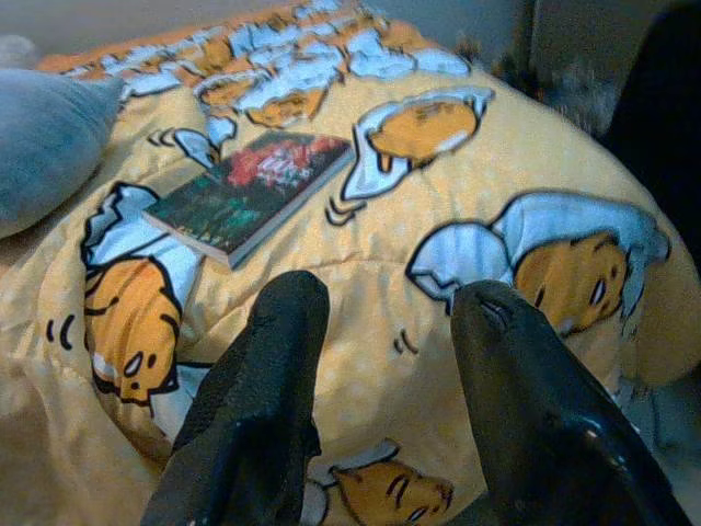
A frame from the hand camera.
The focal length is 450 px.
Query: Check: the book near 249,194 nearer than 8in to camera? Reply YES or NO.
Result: NO
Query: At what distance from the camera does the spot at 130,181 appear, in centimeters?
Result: approx. 49cm
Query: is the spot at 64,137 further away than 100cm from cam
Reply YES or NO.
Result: NO
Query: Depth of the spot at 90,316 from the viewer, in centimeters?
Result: approx. 41cm
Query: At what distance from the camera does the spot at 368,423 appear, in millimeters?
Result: approx. 425mm
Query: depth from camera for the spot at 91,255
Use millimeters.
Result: approx. 432mm
